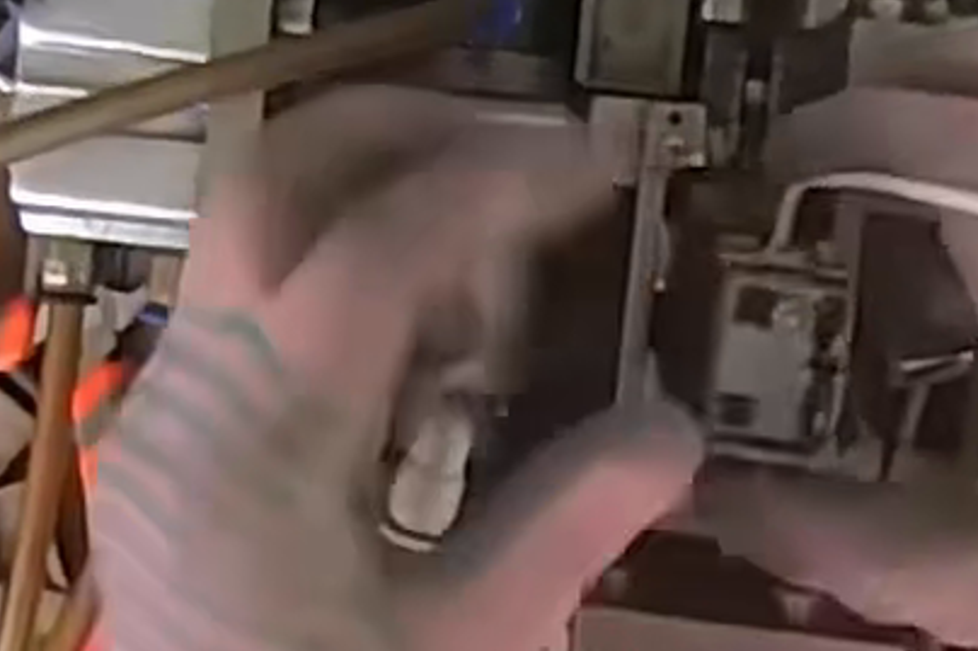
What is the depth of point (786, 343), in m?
0.305
